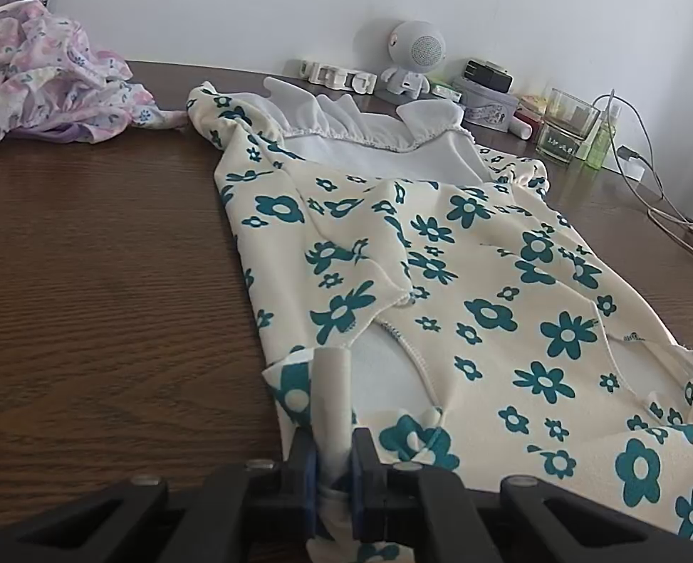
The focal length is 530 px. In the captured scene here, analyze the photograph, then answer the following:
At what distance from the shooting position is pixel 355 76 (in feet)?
2.37

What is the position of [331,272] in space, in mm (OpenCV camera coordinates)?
(-7, -5, 261)

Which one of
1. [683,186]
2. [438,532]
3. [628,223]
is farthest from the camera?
[683,186]

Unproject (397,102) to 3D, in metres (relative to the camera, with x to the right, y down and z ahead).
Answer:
(0.076, -0.263, 0.745)

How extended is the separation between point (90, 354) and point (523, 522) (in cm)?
16.2

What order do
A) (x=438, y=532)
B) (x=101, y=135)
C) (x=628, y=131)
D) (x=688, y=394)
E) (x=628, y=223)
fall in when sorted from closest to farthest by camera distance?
(x=438, y=532), (x=688, y=394), (x=101, y=135), (x=628, y=223), (x=628, y=131)

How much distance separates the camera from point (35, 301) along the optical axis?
0.636 feet

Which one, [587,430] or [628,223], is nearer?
[587,430]

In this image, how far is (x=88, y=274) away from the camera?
0.717ft

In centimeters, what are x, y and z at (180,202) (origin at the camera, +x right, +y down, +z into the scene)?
(-9.7, -4.8, 30.0)

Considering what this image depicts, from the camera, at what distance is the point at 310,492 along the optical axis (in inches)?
3.95

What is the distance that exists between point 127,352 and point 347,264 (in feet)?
0.39

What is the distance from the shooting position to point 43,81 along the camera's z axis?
0.956 feet

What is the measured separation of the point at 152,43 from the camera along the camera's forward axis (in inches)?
24.04

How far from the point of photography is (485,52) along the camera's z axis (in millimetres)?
831

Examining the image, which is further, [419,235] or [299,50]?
[299,50]

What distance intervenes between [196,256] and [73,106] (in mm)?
184

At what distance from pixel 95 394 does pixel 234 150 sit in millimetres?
222

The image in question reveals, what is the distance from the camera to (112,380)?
17.4 cm

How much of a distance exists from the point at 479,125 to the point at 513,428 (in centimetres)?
70.6

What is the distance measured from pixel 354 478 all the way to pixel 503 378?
0.14 m

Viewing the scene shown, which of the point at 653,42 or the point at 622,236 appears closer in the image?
the point at 622,236

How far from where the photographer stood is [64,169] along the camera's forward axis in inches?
11.66
